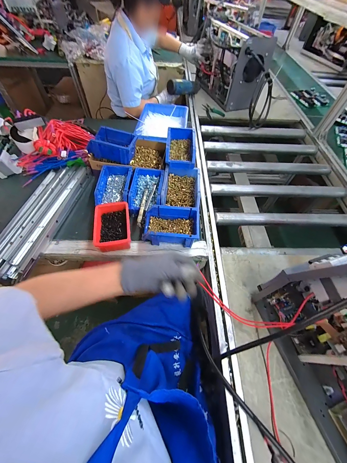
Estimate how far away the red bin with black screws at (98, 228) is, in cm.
56.3
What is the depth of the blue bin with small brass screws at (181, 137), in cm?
66.7
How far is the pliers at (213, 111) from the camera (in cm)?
107.5
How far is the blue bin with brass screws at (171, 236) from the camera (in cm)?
56.0
